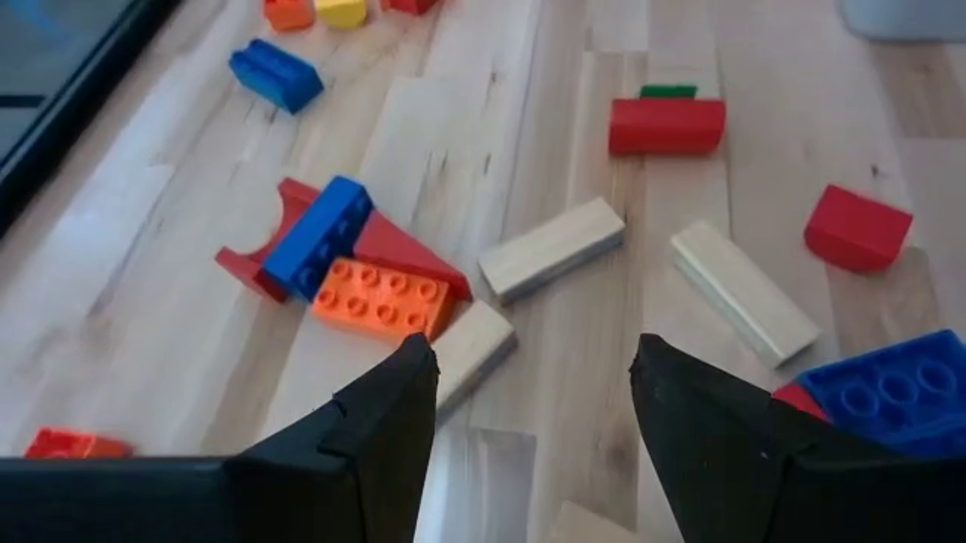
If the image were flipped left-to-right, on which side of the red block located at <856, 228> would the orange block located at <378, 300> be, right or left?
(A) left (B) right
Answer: B
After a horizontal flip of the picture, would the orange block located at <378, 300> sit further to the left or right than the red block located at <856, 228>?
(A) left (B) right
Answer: B
